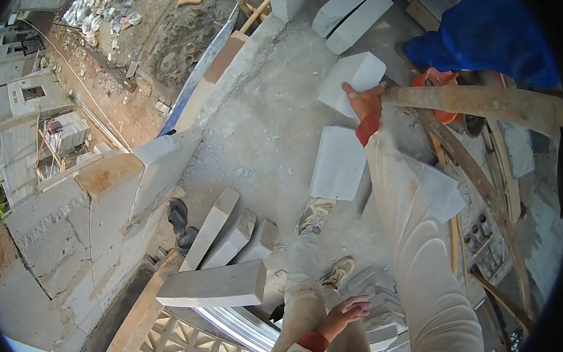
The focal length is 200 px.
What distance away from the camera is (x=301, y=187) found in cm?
92.3

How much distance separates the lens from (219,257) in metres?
0.86

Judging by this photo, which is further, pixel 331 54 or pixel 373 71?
pixel 331 54

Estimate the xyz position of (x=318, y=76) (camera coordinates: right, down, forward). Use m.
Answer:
(0.155, -0.401, 0.737)

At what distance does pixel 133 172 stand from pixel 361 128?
55.0 cm

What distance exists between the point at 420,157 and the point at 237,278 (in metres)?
1.03

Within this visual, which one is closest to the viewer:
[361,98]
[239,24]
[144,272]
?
[361,98]

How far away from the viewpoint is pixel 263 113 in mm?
805

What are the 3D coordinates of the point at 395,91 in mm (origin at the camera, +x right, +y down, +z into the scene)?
(354, -255, 503)

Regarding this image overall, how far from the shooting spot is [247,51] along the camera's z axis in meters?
0.68

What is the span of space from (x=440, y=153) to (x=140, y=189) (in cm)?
125.4

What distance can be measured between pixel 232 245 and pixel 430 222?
2.484ft

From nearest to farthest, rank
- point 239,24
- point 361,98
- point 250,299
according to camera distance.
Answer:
1. point 361,98
2. point 250,299
3. point 239,24

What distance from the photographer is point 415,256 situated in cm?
21.2

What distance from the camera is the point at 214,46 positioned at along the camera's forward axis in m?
2.70

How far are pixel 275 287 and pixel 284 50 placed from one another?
1.33 m

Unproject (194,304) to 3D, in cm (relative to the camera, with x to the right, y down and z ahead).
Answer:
(-38.8, 59.8, 72.2)

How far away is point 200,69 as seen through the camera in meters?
2.76

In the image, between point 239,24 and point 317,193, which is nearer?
point 317,193

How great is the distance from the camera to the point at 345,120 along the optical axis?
775mm

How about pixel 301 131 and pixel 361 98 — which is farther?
pixel 301 131

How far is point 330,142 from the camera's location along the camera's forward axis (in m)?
0.76

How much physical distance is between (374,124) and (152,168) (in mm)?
592
